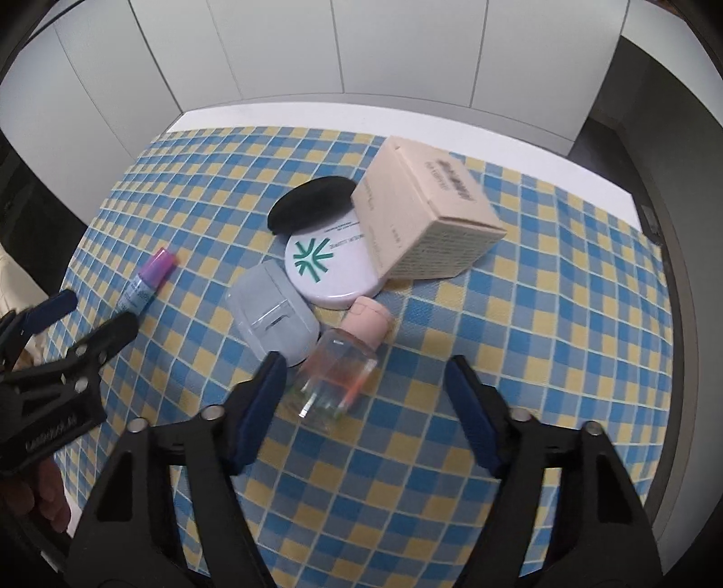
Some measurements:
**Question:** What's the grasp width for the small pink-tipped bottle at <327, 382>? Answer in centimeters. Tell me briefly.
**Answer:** I'd estimate 2.7 cm.

